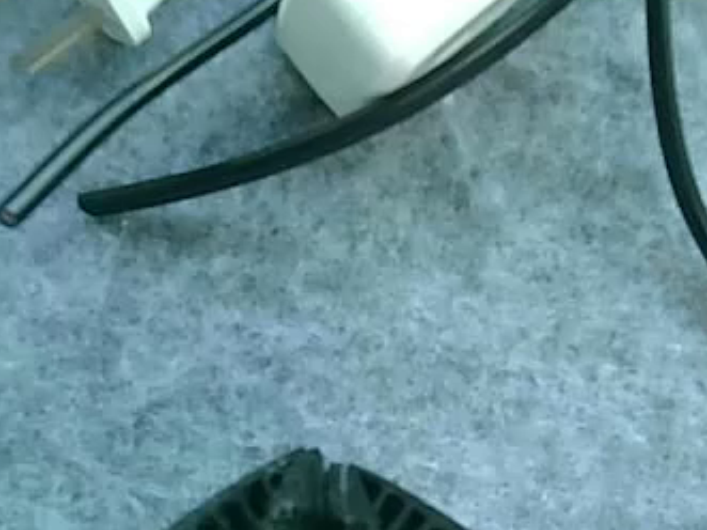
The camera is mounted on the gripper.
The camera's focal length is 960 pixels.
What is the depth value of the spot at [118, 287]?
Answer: 149 mm
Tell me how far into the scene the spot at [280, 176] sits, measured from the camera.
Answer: 154 mm
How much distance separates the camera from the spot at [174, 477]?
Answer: 144 mm
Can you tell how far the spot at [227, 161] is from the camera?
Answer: 143 mm
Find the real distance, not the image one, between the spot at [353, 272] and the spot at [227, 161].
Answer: 26 mm
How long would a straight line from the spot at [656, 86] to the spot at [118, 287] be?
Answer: 88 mm
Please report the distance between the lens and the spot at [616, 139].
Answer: 157 mm
